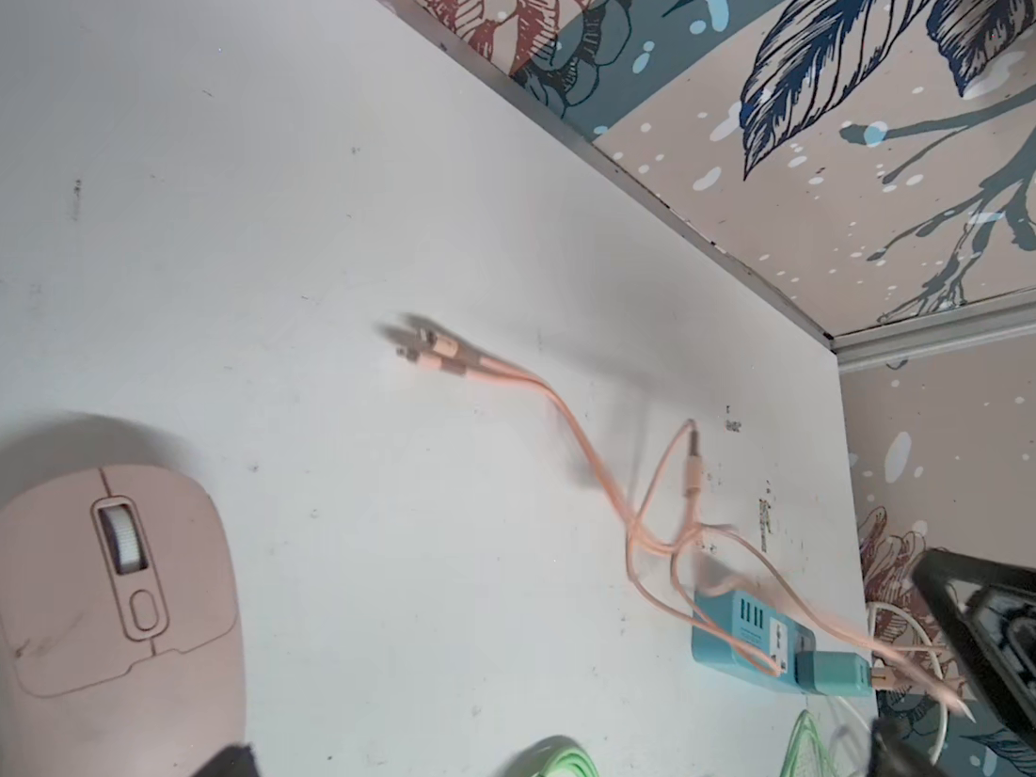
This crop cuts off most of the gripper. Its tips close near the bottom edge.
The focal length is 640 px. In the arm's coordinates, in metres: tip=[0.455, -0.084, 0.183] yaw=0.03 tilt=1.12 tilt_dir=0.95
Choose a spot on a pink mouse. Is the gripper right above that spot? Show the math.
Pink mouse: pixel (104, 563)
Spot straight below the gripper: (182, 714)
Error right in the picture ≈ -0.027 m
Error up in the picture ≈ 0.036 m
Picture right, in the arm's axes = (cos(yaw), sin(yaw)) = (cos(0.03), sin(0.03)) = (1.000, 0.030)
Picture up, in the arm's axes = (-sin(yaw), cos(yaw)) = (-0.030, 1.000)
Move = error right × picture right + error up × picture up = -0.027 × (1.000, 0.030) + 0.036 × (-0.030, 1.000) = (-0.028, 0.035) m
Target = tip + move = (0.455, -0.084) + (-0.028, 0.035) = (0.427, -0.049) m
Distance to move = √((-0.028)² + 0.035²) = 0.045 m
Lined up (within 0.02 m)? 0.045 ≥ 0.02, so no
